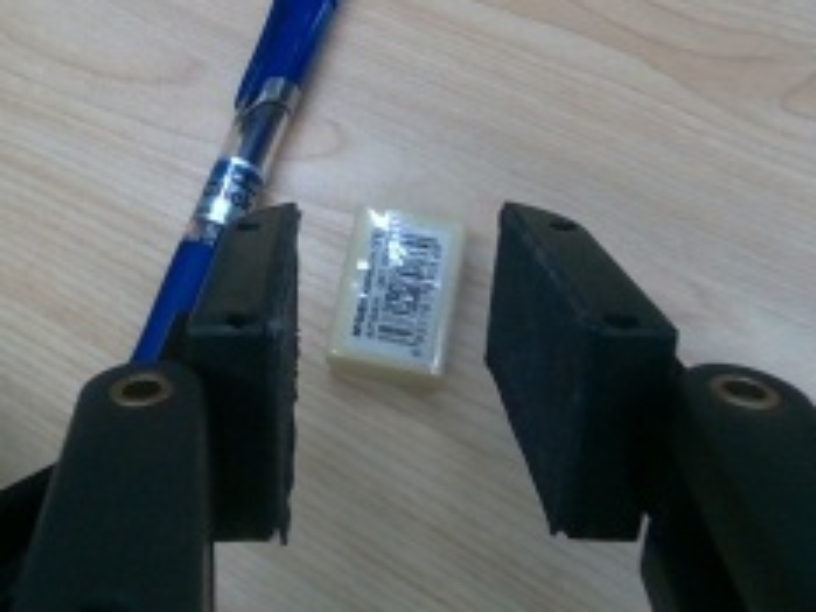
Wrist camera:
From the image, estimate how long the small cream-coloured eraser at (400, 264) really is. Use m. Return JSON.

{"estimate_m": 0.033}

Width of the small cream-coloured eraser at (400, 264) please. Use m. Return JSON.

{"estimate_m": 0.021}

